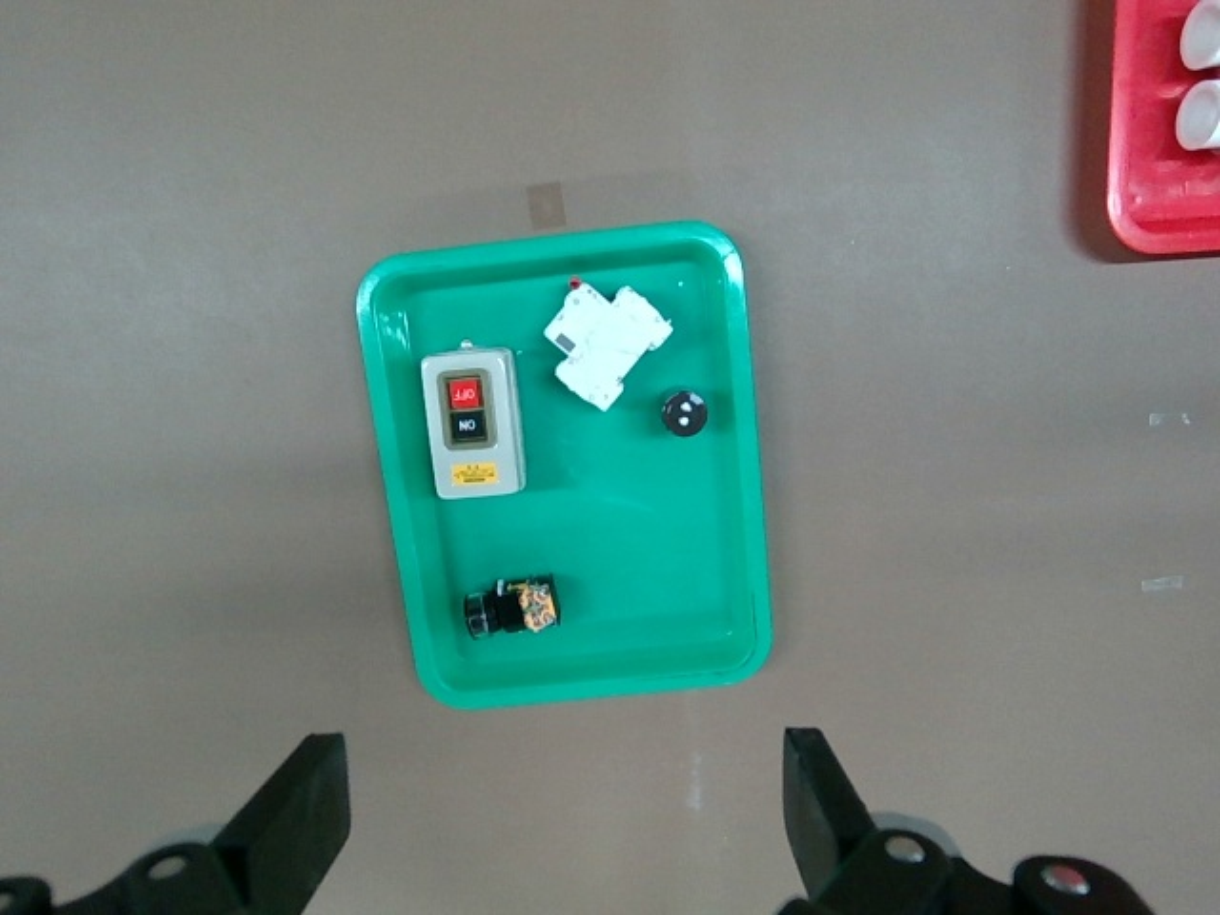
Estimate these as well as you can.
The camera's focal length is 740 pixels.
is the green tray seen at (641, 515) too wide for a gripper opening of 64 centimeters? No.
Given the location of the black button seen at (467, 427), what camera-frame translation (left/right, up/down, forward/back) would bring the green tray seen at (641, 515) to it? 11.7 centimeters left, 6.2 centimeters up and 6.3 centimeters back.
